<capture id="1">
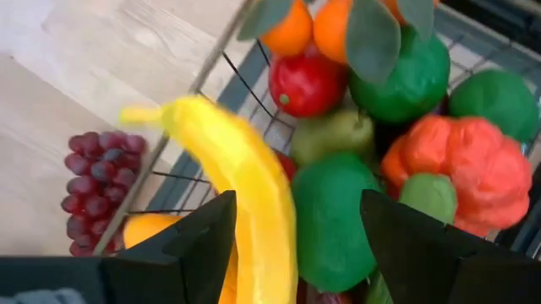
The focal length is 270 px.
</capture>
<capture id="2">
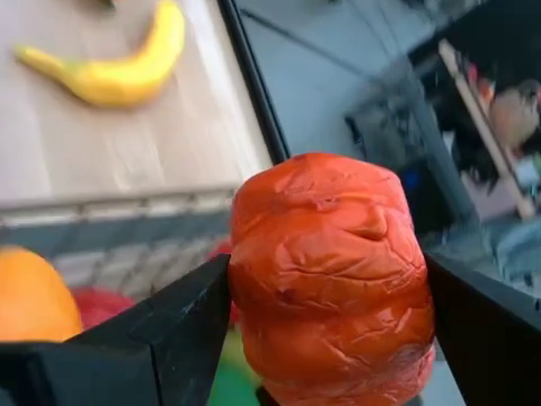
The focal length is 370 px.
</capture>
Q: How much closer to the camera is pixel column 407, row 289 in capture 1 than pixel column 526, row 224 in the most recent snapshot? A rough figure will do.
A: 2.31 meters
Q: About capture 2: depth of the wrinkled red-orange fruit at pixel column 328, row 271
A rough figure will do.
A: around 0.08 meters
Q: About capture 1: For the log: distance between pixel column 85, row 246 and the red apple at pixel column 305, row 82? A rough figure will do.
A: around 0.25 meters
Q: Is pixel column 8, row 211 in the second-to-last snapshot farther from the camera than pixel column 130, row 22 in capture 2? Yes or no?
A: no
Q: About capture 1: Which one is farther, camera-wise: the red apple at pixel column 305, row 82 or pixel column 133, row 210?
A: pixel column 133, row 210
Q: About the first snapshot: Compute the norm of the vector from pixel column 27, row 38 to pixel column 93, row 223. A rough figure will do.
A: around 0.24 meters
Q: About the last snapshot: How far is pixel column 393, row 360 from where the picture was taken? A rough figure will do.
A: around 0.08 meters
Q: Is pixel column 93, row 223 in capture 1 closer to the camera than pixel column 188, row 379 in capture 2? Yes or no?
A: no
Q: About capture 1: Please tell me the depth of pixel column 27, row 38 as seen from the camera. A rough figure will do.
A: around 0.31 meters
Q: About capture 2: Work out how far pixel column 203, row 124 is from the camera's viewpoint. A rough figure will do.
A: around 0.40 meters
